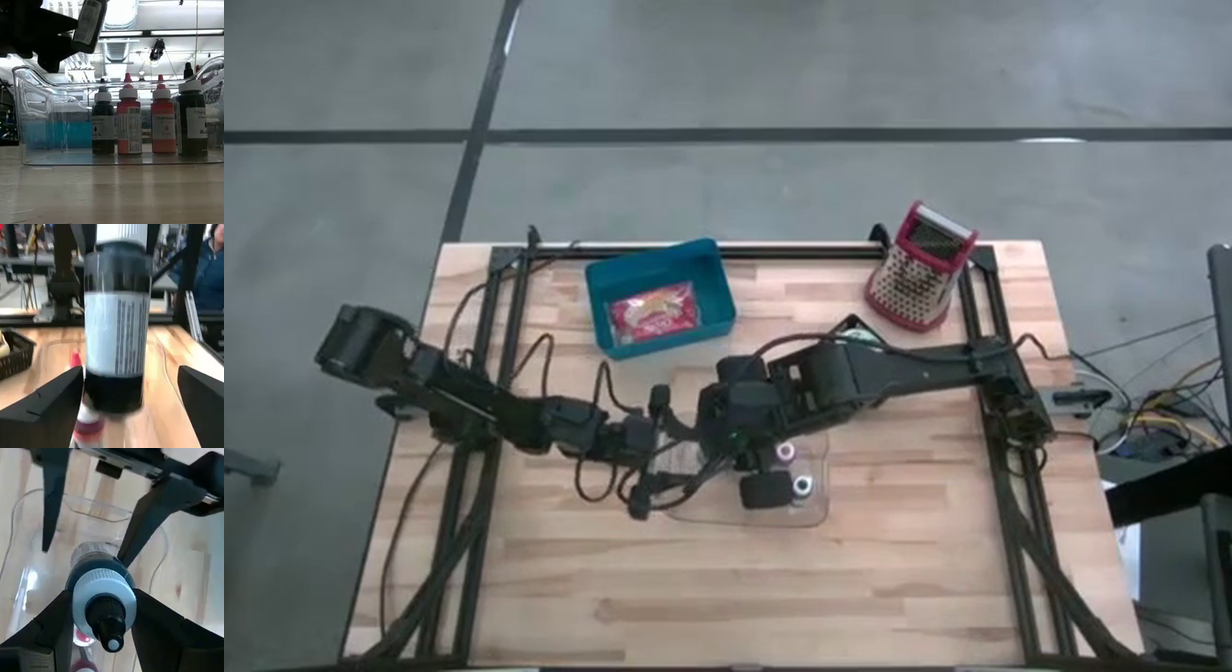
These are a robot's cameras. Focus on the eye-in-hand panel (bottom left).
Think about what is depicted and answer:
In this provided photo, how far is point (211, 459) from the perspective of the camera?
15.8 cm

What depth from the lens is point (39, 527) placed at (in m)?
0.33

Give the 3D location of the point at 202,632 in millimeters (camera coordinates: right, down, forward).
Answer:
(25, 21, 68)

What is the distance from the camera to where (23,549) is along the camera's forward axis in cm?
32.1

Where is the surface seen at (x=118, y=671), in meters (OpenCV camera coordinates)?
(0.009, 0.163, 0.336)

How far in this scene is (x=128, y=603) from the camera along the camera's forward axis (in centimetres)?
9.2

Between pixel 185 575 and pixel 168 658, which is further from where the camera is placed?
pixel 185 575

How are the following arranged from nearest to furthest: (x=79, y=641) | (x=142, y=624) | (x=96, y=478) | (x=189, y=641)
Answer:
(x=189, y=641)
(x=142, y=624)
(x=79, y=641)
(x=96, y=478)

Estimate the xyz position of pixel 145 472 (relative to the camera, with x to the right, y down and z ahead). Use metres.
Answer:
(0.024, -0.065, 0.175)

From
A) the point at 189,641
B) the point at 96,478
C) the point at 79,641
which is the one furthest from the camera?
the point at 96,478

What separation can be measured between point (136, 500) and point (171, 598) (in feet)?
0.54

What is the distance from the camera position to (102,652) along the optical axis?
1.092 feet

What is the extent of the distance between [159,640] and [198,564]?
334mm

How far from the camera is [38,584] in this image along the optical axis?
0.32 meters

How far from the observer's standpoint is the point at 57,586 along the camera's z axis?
0.33 m

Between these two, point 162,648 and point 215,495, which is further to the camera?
point 215,495

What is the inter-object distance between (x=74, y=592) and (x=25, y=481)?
0.30 m

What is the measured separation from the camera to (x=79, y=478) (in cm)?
35.2

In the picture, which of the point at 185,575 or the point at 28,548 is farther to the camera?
the point at 185,575

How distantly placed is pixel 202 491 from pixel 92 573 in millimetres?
102

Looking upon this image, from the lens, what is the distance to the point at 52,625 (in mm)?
69

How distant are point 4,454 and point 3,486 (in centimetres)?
5.0

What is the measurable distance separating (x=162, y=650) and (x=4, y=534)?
306mm
